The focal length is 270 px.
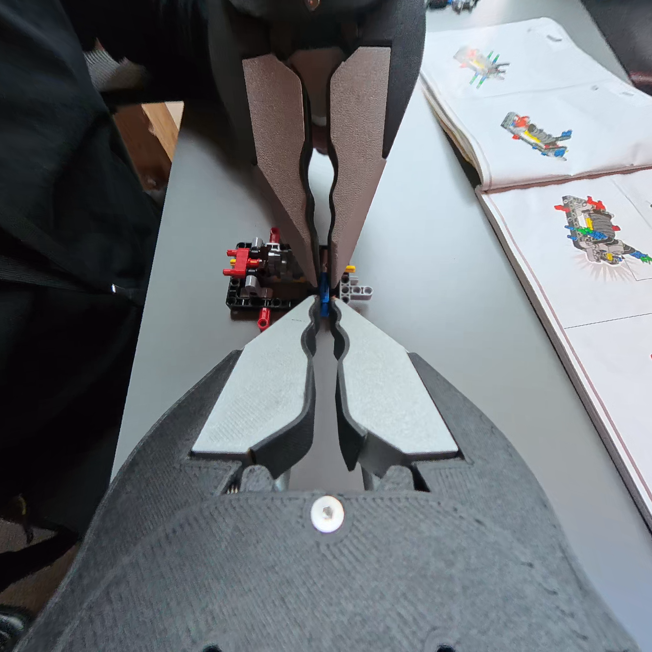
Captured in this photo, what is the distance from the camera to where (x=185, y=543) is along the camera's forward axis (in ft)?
0.15

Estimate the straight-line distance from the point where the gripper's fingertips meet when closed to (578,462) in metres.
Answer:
0.18

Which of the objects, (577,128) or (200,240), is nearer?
(200,240)

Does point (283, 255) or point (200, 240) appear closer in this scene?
point (283, 255)

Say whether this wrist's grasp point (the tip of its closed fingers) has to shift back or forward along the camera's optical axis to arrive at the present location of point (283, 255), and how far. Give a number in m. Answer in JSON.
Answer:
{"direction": "forward", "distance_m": 0.030}

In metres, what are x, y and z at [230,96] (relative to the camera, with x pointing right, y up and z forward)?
(-0.043, 0.102, 0.121)

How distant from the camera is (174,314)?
20.5 centimetres

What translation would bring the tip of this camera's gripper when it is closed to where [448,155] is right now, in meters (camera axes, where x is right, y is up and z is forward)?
(0.117, 0.148, 0.107)

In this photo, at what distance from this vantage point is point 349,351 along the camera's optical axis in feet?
0.31

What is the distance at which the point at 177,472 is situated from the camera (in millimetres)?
60

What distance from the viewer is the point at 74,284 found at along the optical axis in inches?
7.45

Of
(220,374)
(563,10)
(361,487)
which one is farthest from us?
(563,10)

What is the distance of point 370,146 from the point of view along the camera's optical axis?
122 millimetres

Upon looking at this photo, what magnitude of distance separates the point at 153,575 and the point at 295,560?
0.02 meters

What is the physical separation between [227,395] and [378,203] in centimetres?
21.9

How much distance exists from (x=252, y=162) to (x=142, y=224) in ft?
0.64

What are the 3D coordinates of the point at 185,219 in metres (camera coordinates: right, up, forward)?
(-0.123, 0.093, 0.239)

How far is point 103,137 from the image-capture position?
0.22m

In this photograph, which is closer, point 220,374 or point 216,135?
point 220,374

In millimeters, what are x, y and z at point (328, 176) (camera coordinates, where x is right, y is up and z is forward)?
(2, 139, 254)

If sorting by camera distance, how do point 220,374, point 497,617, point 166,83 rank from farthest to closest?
point 166,83 > point 220,374 > point 497,617

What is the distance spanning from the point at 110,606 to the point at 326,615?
0.102ft

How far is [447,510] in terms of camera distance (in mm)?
51

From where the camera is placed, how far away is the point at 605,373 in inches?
6.94

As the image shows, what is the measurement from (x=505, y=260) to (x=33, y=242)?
0.32 m

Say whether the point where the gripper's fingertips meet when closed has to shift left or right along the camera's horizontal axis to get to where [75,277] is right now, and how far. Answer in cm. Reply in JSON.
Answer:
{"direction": "left", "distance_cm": 17.2}

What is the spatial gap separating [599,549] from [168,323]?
29.3 cm
